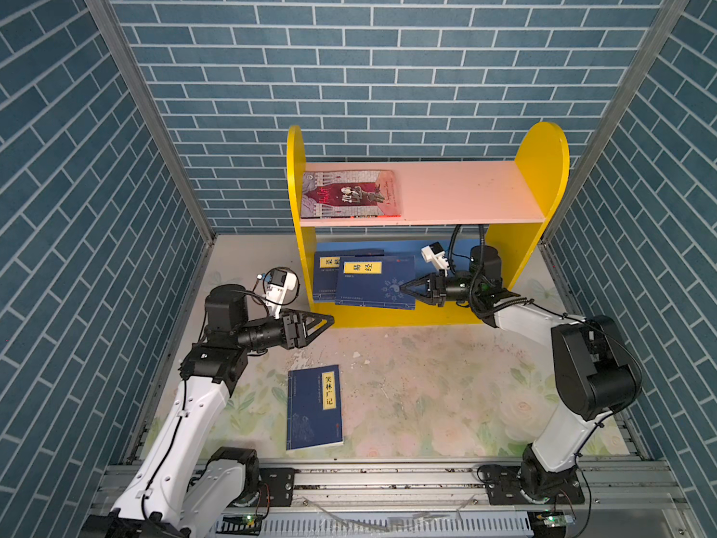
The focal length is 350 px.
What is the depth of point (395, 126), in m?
0.981
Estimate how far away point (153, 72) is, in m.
0.880
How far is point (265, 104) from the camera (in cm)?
93.5
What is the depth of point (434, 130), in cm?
98.9
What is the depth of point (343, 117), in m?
0.962
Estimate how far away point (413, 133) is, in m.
0.999
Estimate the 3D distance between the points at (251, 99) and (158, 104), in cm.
24.9
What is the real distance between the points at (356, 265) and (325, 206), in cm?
20.5
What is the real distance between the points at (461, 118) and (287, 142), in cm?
54.2
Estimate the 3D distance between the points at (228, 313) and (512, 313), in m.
0.502
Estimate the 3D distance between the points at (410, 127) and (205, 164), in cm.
61.9
